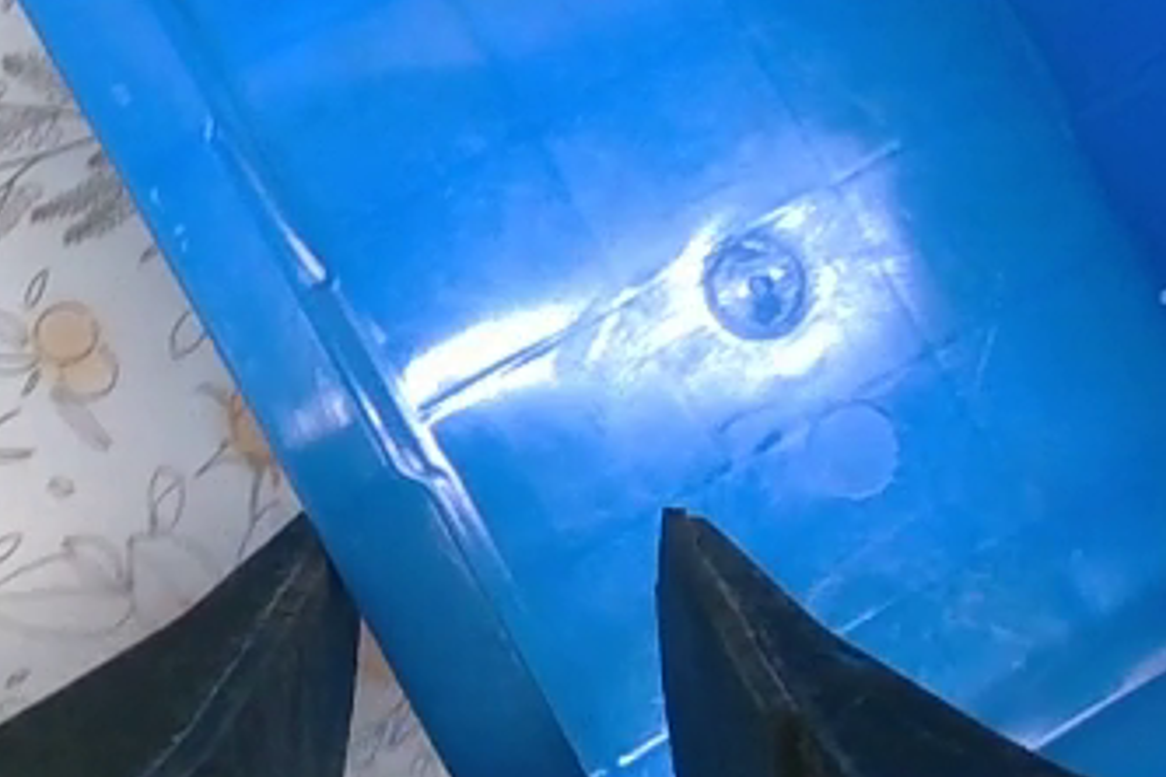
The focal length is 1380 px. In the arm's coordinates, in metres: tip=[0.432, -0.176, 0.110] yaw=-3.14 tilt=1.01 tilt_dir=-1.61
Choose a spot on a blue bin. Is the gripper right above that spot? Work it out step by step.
Blue bin: at (957, 61)
Where the gripper would land: (486, 551)
Offset right in the image ≈ 0.081 m
Offset up in the image ≈ 0.085 m
Image right, in the arm's axes = (cos(yaw), sin(yaw)) = (cos(-3.14), sin(-3.14)) = (-1.000, -0.002)
Image up, in the arm's axes = (-sin(yaw), cos(yaw)) = (0.002, -1.000)
Move = offset right * image right + offset up * image up = 0.081 * (-1.000, -0.002) + 0.085 * (0.002, -1.000) = (-0.081, -0.085) m
Target = tip + move = (0.432, -0.176) + (-0.081, -0.085) = (0.351, -0.261) m
Distance to move = sqrt((-0.081)^2 + (-0.085)^2) = 0.117 m
Lined up (within 0.02 m)? 0.117 >= 0.02, so no
